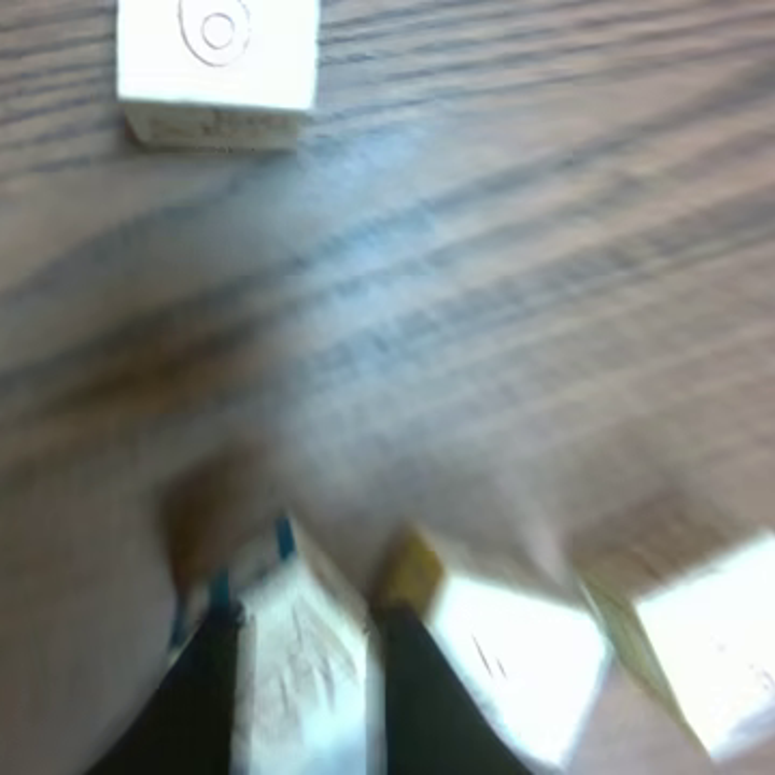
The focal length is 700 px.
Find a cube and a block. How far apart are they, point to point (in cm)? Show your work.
Cube: at (700, 588), depth ≈ 12.4 cm
Block: at (218, 54), depth ≈ 10.6 cm
Difference in the image plane ≈ 12.0 cm
Depth difference = 12.4 - 10.6 = 1.8 cm
Straight-line distance = sqrt(difference in the image plane^2 + depth difference^2) = sqrt(12.0^2 + 1.8^2) = 12.1 cm
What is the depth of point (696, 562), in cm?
13.2
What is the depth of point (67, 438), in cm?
14.1
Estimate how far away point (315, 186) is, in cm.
13.9
